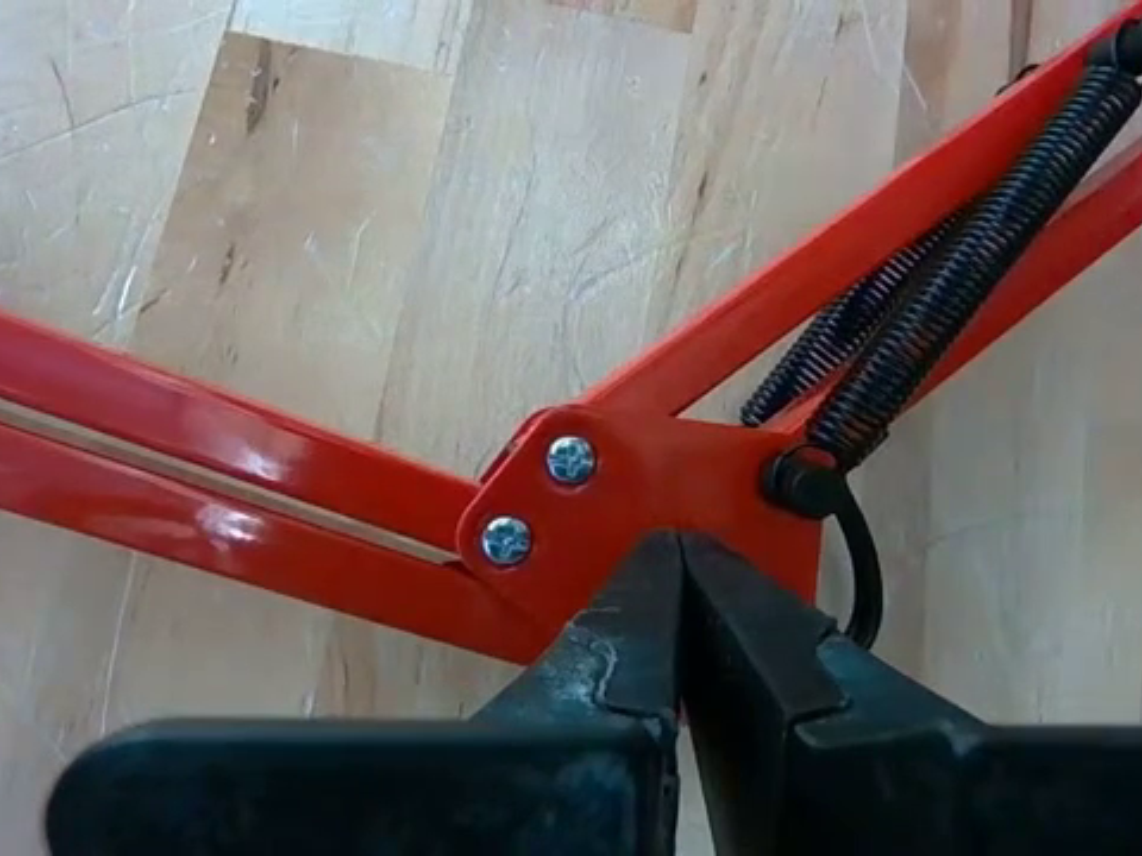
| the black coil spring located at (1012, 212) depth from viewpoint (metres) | 0.108 |
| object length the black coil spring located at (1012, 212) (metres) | 0.070 |
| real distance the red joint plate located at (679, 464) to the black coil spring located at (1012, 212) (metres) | 0.059 |
